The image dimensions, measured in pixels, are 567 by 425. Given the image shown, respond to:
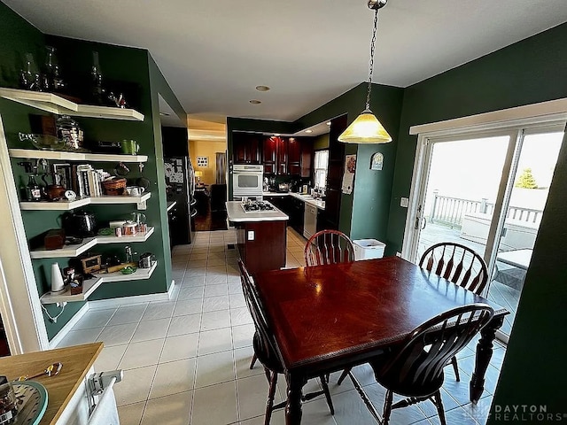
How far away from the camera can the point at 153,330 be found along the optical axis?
7.27 feet

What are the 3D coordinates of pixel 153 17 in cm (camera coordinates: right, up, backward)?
(-95, 143, -172)

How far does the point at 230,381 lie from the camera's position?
1701 millimetres

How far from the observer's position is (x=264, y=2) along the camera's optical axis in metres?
1.53

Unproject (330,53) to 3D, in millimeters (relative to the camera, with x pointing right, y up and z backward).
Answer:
(445, 1492, -2203)

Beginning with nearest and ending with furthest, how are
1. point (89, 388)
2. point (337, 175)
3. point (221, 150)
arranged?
point (89, 388) < point (337, 175) < point (221, 150)

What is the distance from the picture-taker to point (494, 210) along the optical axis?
2.21 m

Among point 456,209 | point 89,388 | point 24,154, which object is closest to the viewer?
point 89,388

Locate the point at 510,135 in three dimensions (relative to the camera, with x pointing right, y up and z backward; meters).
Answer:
(2.01, 0.68, -2.07)

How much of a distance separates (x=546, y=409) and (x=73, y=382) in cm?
142

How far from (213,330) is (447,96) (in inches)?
134

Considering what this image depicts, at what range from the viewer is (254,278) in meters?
1.70

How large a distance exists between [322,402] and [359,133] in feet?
6.07

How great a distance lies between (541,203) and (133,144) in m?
3.59

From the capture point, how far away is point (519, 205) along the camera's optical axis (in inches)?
82.8

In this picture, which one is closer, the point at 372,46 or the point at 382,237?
the point at 372,46

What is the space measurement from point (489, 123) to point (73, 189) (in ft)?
12.3

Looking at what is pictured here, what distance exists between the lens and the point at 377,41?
77.4 inches

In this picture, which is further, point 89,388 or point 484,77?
point 484,77

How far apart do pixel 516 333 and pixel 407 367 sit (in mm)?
631

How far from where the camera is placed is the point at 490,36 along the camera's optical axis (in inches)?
73.0

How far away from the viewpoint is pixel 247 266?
3.22 metres

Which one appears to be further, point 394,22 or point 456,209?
point 456,209
